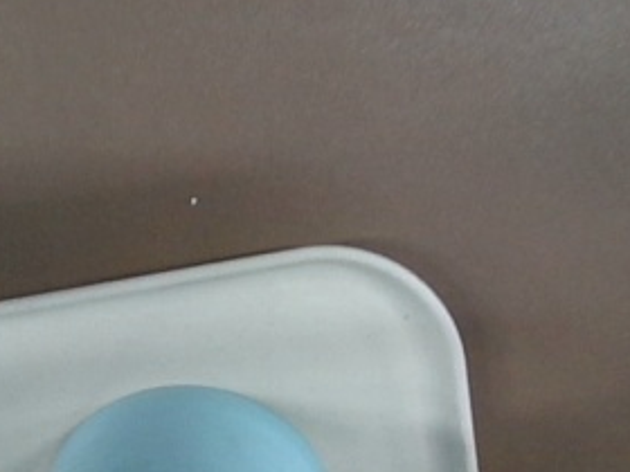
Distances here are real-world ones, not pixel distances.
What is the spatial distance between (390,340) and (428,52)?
0.230 feet

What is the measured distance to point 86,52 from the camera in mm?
204

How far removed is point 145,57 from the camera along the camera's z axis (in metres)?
0.205

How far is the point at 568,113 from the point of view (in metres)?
0.216

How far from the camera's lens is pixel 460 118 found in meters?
0.214

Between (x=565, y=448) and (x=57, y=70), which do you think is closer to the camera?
(x=57, y=70)

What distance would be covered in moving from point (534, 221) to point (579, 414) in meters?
0.054

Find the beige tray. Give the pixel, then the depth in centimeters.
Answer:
[338, 320], 21.7 centimeters

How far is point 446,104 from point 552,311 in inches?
2.33

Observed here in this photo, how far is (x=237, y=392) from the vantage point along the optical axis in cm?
21.8

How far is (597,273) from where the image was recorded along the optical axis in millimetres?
222

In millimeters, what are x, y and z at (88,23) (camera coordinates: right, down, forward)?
(-52, -48, 203)

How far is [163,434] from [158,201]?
0.056 meters

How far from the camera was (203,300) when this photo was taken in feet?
0.701

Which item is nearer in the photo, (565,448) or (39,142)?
(39,142)

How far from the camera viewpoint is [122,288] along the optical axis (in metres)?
0.210

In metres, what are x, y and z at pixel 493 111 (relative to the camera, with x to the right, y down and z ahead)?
(0.043, -0.029, 0.214)
